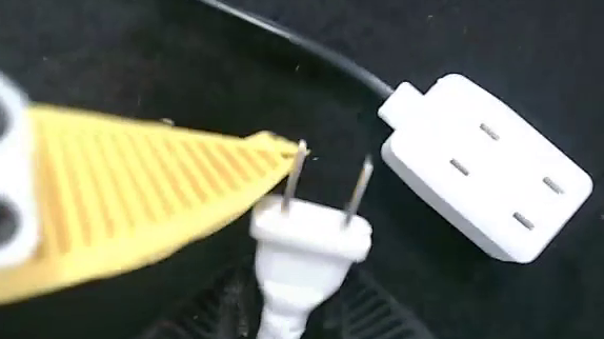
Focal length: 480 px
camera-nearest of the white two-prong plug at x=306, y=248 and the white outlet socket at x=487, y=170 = white two-prong plug
